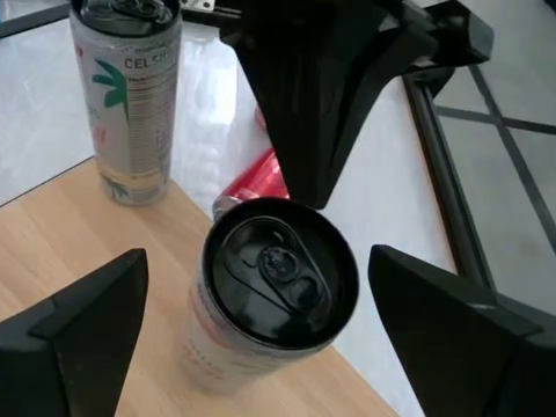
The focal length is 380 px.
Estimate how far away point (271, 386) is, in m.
0.254
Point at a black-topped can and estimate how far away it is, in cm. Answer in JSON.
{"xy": [275, 289], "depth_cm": 12.6}
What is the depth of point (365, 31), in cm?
12.9
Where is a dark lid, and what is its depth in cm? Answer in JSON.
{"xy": [123, 17], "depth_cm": 18.5}
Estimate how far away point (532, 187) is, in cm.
163.7
